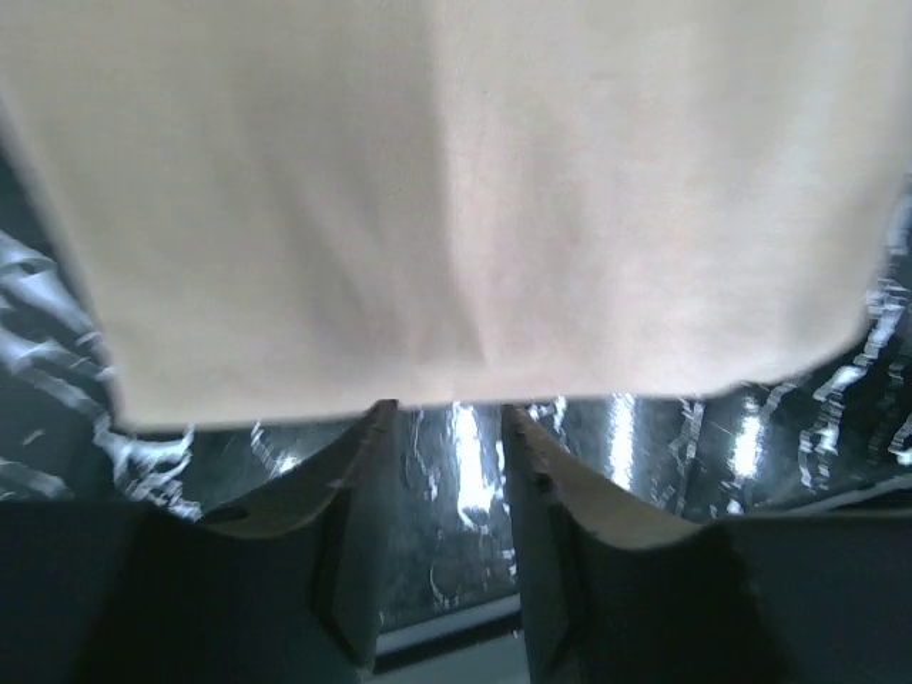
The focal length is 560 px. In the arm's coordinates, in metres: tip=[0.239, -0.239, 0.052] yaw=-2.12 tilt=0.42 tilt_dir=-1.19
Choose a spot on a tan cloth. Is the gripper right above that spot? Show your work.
Tan cloth: pixel (324, 207)
Where the gripper would land: (432, 373)
Error right in the picture ≈ -0.027 m
Error up in the picture ≈ 0.053 m
Picture right, in the arm's axes = (cos(yaw), sin(yaw)) = (cos(-2.12), sin(-2.12)) = (-0.522, -0.853)
Picture up, in the arm's axes = (-sin(yaw), cos(yaw)) = (0.853, -0.522)
Move = error right · picture right + error up · picture up = -0.027 · (-0.522, -0.853) + 0.053 · (0.853, -0.522) = (0.059, -0.005) m
Goal = tip + move = (0.239, -0.239) + (0.059, -0.005) = (0.298, -0.244) m
Length of the move = √(0.059² + (-0.005)²) = 0.059 m
Lined up (within 0.02 m)? 0.059 ≥ 0.02, so no
